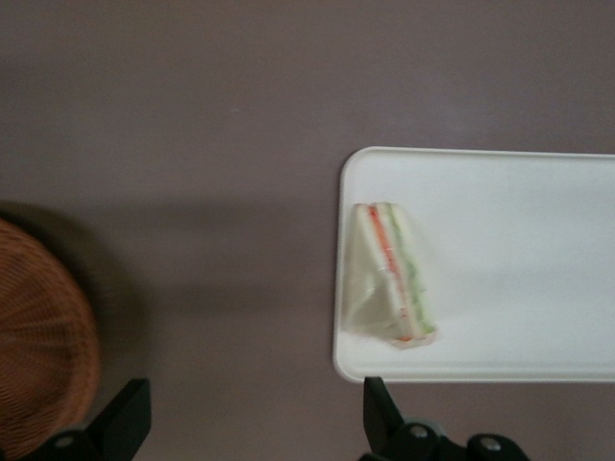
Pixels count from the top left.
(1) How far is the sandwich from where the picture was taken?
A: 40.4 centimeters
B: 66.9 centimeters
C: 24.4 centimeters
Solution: A: 40.4 centimeters
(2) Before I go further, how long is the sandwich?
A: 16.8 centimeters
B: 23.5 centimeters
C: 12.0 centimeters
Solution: A: 16.8 centimeters
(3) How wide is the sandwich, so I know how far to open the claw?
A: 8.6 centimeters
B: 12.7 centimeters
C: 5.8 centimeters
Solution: A: 8.6 centimeters
